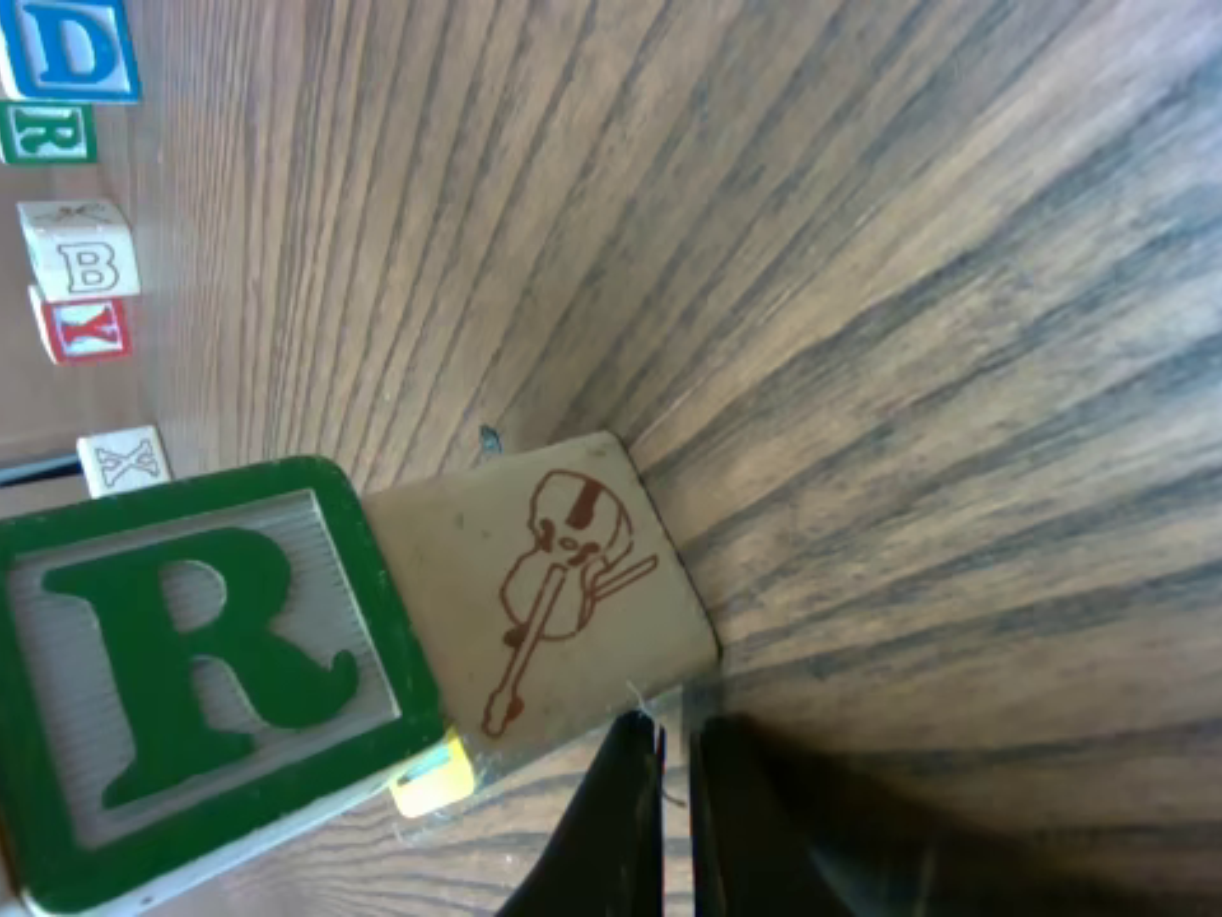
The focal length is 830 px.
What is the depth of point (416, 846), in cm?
20.3
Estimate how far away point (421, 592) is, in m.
0.078
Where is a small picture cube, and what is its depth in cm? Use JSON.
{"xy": [77, 233], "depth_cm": 30.3}
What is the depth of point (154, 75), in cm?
22.8
